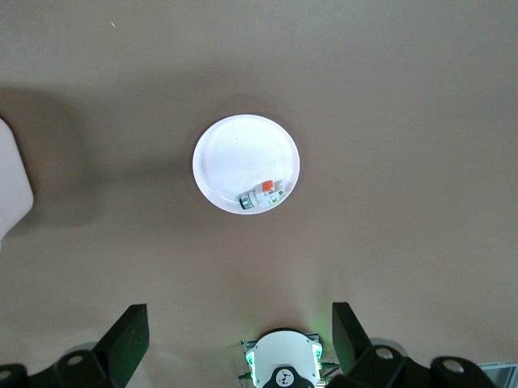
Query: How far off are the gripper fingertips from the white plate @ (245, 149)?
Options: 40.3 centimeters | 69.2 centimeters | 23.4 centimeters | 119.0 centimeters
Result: 40.3 centimeters
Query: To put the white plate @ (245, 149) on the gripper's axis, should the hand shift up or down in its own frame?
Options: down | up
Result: up
